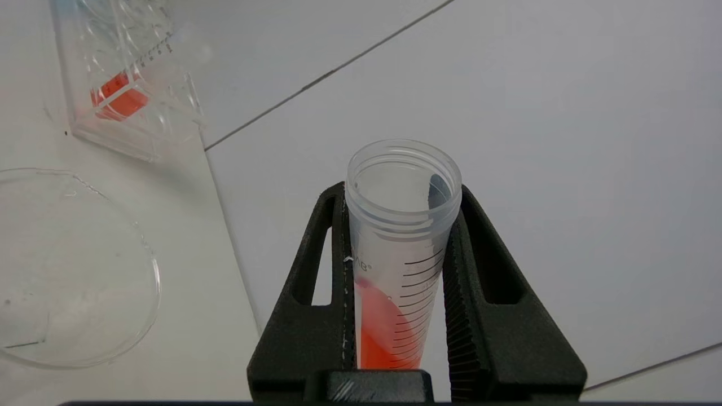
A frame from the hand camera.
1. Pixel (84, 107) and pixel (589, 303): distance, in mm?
458 millimeters
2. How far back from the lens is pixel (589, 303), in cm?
31.5 centimeters
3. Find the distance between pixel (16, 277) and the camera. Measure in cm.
20.7 centimeters
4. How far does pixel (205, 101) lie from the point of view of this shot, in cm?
49.5 centimeters
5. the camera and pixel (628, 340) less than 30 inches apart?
yes
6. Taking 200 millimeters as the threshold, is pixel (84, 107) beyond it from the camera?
yes
